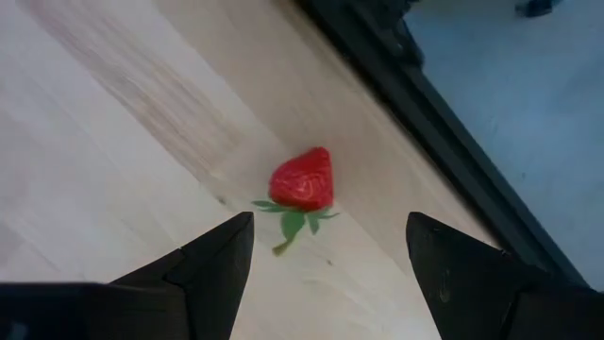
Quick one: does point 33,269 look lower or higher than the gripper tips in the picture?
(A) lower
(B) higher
A
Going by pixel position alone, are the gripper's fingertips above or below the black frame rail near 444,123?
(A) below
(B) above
A
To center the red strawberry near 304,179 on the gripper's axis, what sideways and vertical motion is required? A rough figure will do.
Left 1 cm and up 1 cm.
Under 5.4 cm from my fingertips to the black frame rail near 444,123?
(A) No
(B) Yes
A
